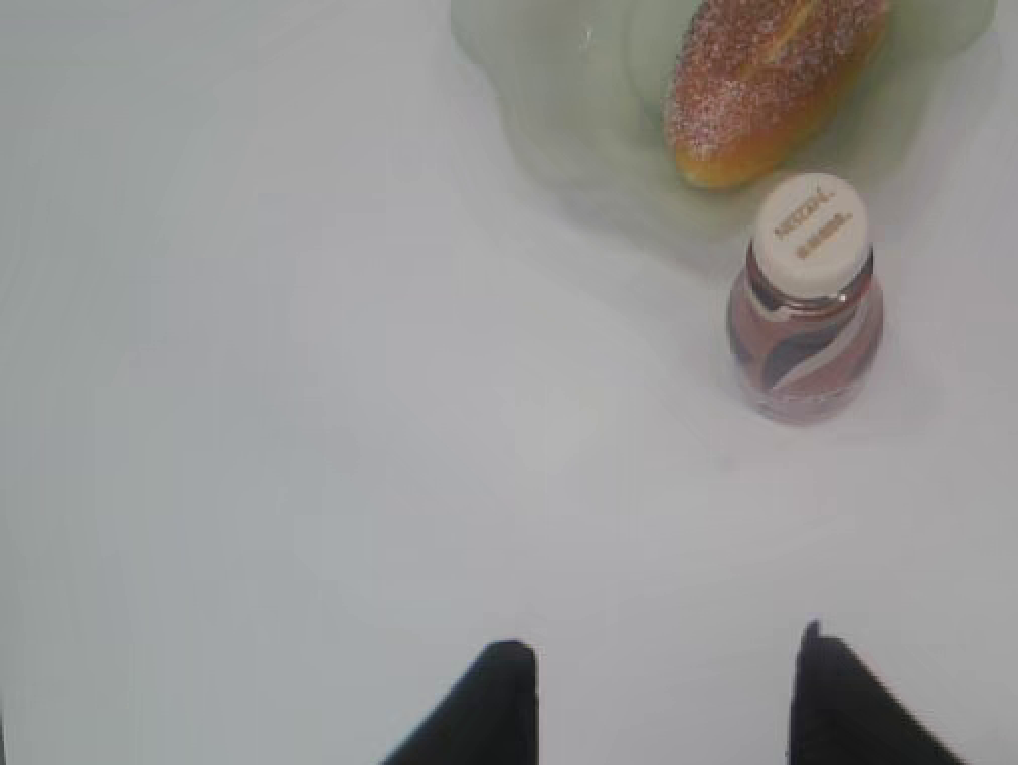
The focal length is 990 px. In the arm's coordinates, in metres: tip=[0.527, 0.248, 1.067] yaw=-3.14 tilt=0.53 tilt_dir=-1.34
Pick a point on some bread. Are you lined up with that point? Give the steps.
Bread: at (767, 69)
Where the gripper would land: (744, 626)
Error right in the picture: about 0.011 m
Error up in the picture: about 0.215 m
Picture right, in the arm's axes = (cos(yaw), sin(yaw)) = (cos(-3.14), sin(-3.14)) = (-1.000, -0.002)
Picture up, in the arm's axes = (-sin(yaw), cos(yaw)) = (0.002, -1.000)
Move = error right * picture right + error up * picture up = 0.011 * (-1.000, -0.002) + 0.215 * (0.002, -1.000) = (-0.011, -0.215) m
New position = tip + move = (0.527, 0.248) + (-0.011, -0.215) = (0.516, 0.033) m
Distance to move = sqrt((-0.011)^2 + (-0.215)^2) = 0.215 m
Lined up (within 0.02 m)? 0.215 >= 0.02, so no
